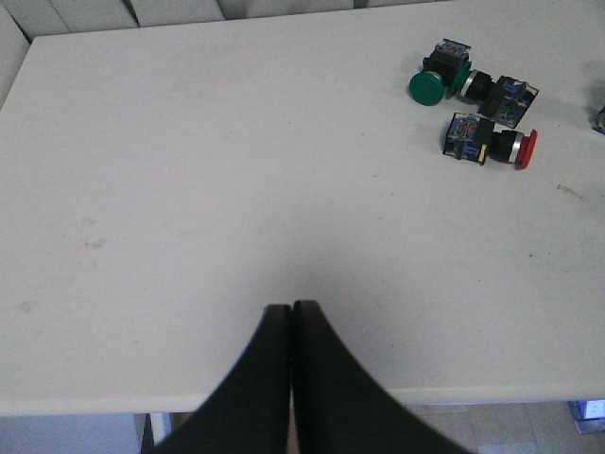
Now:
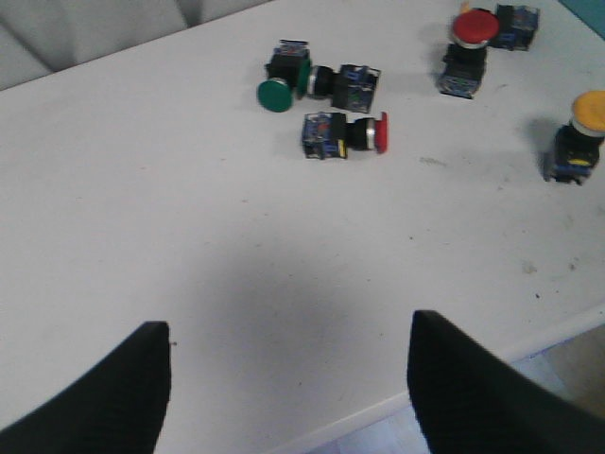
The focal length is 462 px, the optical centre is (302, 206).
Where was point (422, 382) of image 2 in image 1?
on the gripper
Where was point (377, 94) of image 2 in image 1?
[528, 112]
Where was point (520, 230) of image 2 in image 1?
out of view
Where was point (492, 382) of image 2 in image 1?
on the gripper
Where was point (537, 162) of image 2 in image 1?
out of view
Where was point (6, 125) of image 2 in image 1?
[178, 54]
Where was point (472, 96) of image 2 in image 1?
out of view
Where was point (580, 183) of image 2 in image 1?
out of view
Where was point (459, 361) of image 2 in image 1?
on the gripper
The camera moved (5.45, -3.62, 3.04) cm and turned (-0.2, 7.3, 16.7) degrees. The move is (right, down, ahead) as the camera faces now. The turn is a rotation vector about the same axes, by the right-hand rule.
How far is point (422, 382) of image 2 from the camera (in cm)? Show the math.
Same point in image 1: it moves with the camera, so can't triangulate
Depth by eye ≈ 10.4 cm
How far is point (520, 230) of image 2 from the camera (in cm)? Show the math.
Same point in image 1: out of view, so can't triangulate
Depth by eye ≈ 37.5 cm
